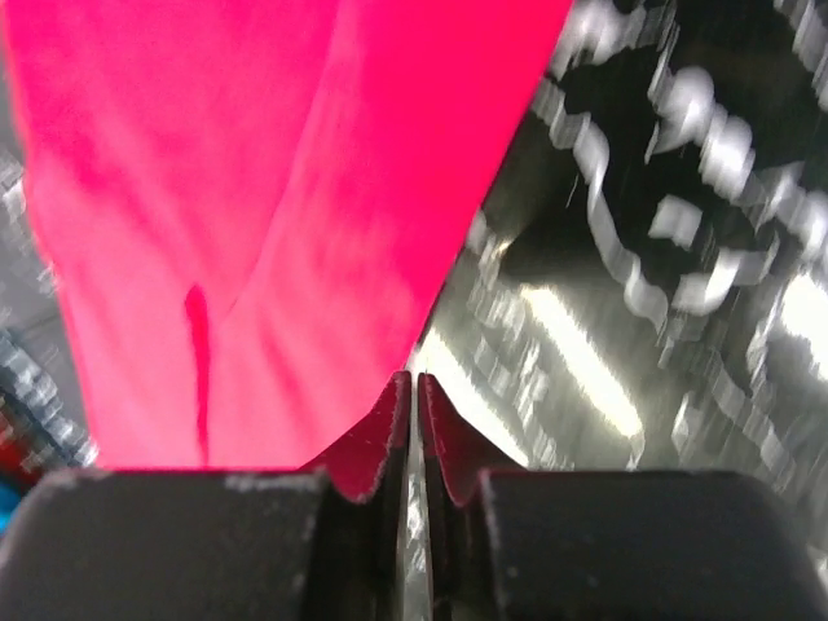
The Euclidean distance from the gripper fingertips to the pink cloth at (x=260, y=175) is 10.6 cm.
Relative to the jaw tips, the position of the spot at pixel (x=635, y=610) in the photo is lower.
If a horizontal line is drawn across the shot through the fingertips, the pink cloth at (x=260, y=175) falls above it.
